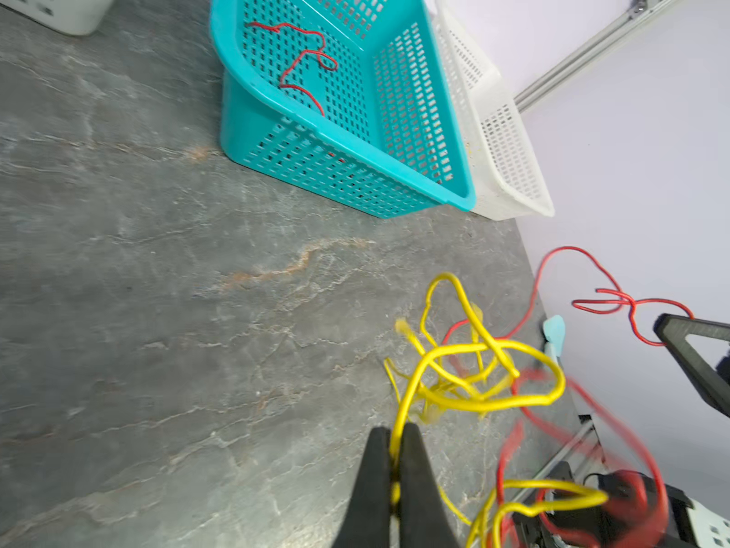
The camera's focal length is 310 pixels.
| measured depth of the spot at pixel [318, 481] | 23.2 centimetres. |
| viewer distance to the spot at pixel [86, 59] | 22.4 centimetres. |
| closer to camera (the spot at pixel [188, 242] vs the spot at pixel [435, 220]) | The spot at pixel [188, 242]. |
| the spot at pixel [382, 213] distance to camera | 35.2 centimetres. |
| farther one between the spot at pixel [396, 129] and the spot at pixel [237, 496] | The spot at pixel [396, 129]. |
| the spot at pixel [435, 220] / the spot at pixel [86, 59] distance | 39.0 centimetres. |
